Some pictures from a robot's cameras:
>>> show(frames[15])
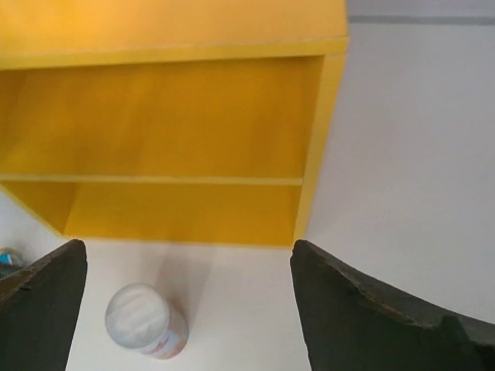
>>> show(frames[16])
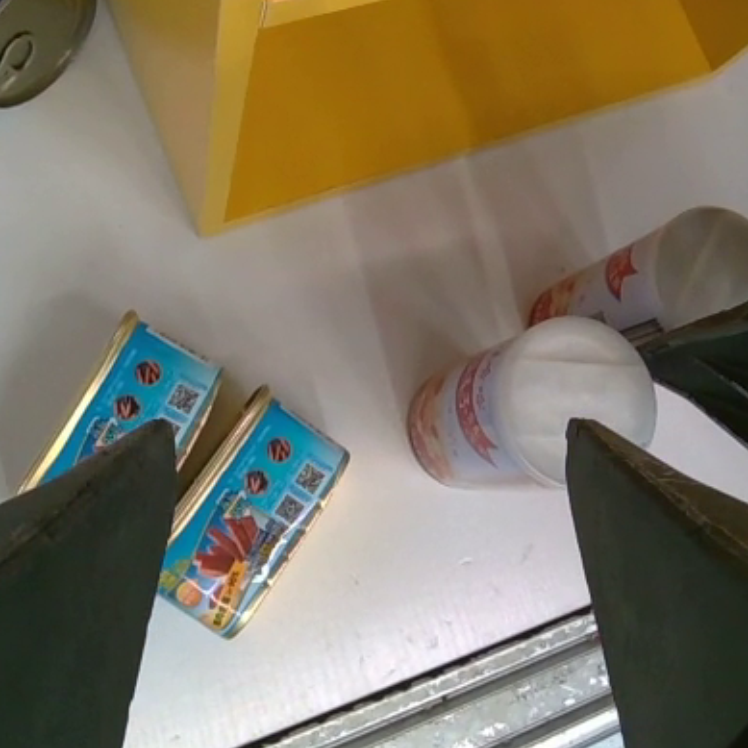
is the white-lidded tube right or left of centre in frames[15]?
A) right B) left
B
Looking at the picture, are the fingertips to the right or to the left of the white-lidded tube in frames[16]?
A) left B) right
A
